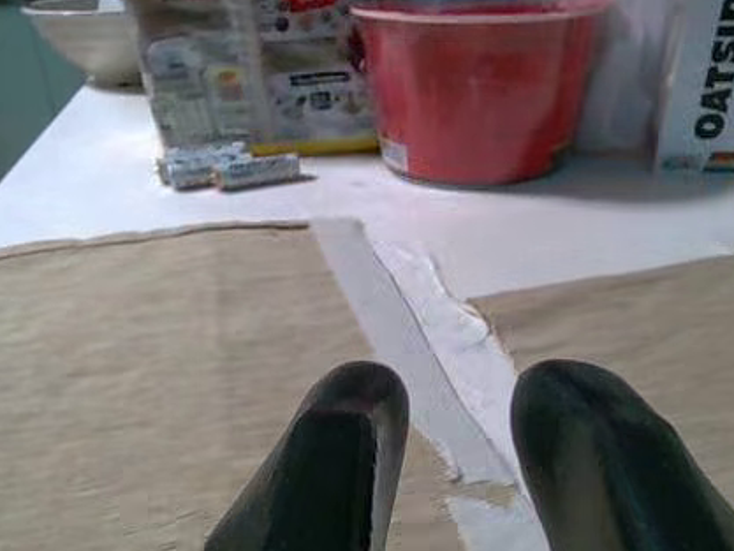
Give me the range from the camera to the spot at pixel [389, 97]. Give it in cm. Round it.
37cm
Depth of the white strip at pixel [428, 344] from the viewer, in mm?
234mm
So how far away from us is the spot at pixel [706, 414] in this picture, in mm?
187mm
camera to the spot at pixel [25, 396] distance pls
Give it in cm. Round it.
22cm
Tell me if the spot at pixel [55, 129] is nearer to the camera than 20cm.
no
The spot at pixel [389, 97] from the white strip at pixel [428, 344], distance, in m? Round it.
0.18m
